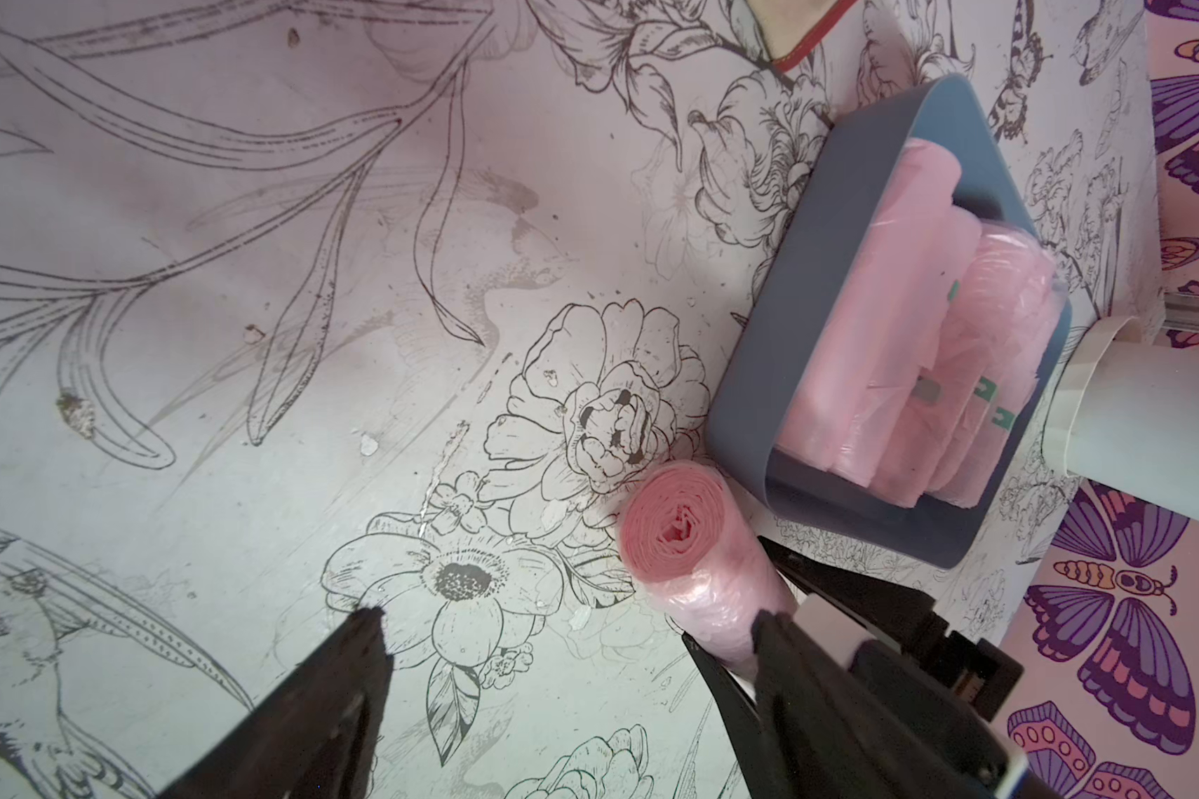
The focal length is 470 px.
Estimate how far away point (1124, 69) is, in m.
0.36
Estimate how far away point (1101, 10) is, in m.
0.32
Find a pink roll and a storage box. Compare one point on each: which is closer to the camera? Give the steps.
Pink roll: pixel (692, 551), depth ≈ 18.0 cm
Storage box: pixel (795, 285), depth ≈ 20.6 cm
Depths: 18.0 < 20.6
Closer to the camera: pink roll
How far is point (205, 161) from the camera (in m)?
0.12
